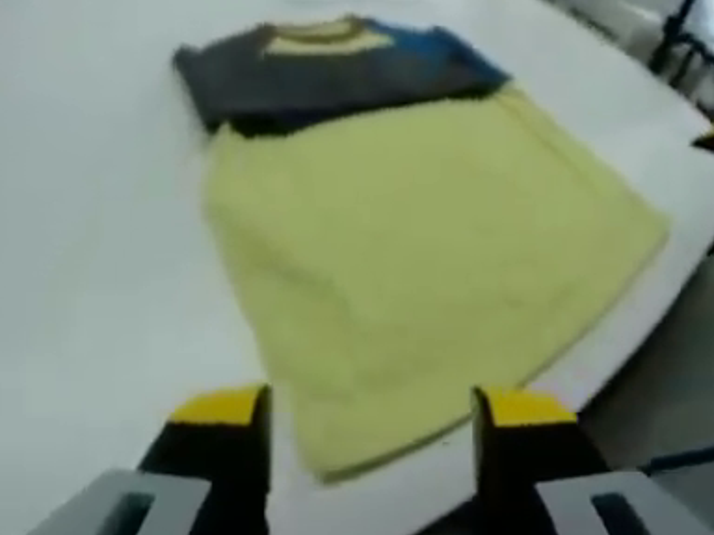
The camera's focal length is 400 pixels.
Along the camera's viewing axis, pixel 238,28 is 390 millimeters out.
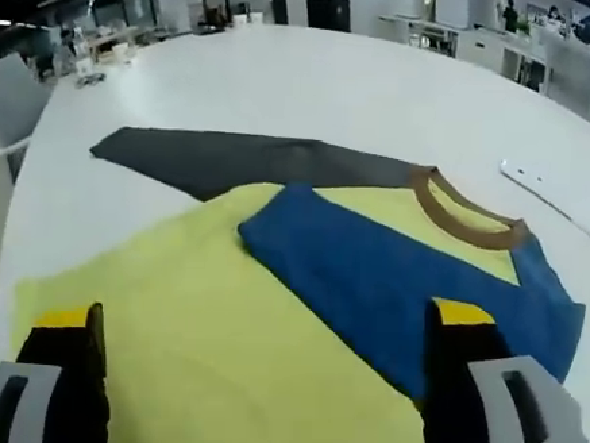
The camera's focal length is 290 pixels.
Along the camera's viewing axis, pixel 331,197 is 269 millimeters out.
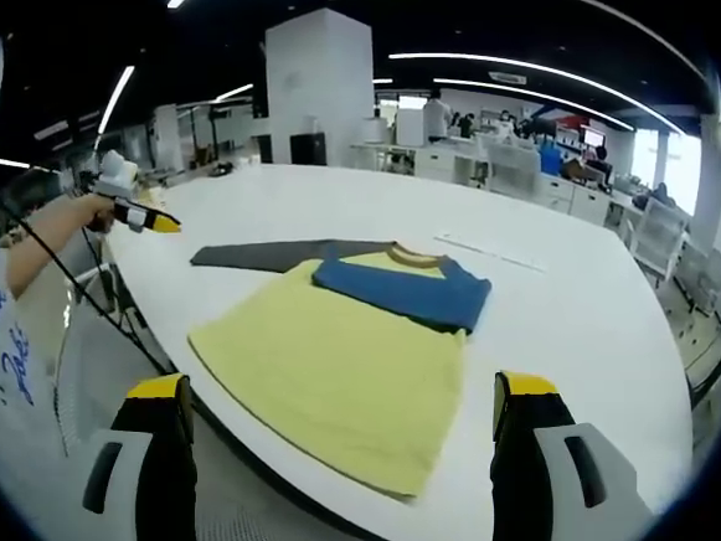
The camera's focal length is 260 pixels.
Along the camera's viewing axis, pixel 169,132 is 4389 millimeters out.
